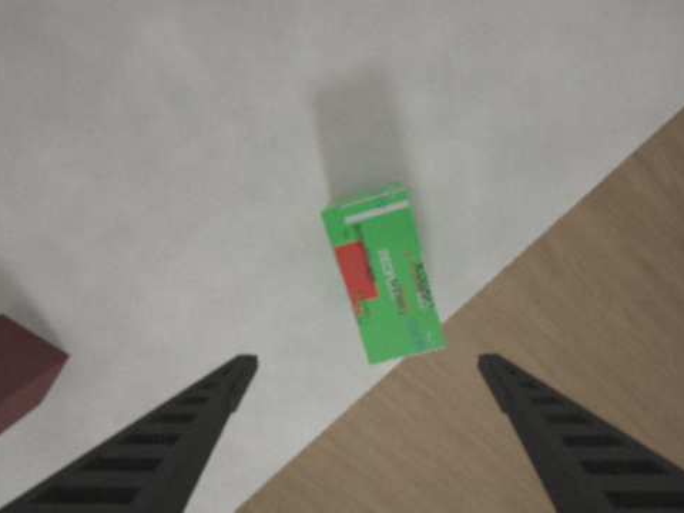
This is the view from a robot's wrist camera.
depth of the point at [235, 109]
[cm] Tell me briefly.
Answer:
The point at [235, 109] sits 21.1 centimeters from the camera.
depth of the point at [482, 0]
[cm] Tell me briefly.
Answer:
The point at [482, 0] sits 18.6 centimeters from the camera.
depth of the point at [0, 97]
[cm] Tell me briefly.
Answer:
The point at [0, 97] sits 22.0 centimeters from the camera.
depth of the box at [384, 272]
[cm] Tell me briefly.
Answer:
The box at [384, 272] sits 18.3 centimeters from the camera.
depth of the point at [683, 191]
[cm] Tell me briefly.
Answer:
The point at [683, 191] sits 86.9 centimeters from the camera.
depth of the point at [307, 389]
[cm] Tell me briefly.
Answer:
The point at [307, 389] sits 26.1 centimeters from the camera.
